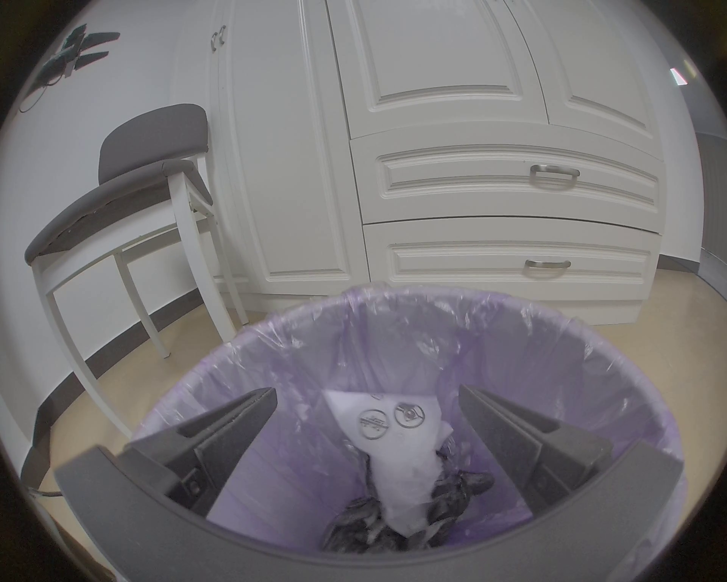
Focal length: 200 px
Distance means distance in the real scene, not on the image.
Operator: Length of the straight line joining the point at (359, 339) and the point at (364, 232)? No need to be exact. Tell me briefly.
Robot: Roughly 32 cm in a straight line.
Operator: Identify whichever of the point at (379, 220) and the point at (472, 177) lies farther from the camera. Answer in a sentence.
Robot: That would be the point at (379, 220).
Operator: Does the point at (271, 275) appear deeper in the image than the point at (417, 384)?
Robot: Yes.
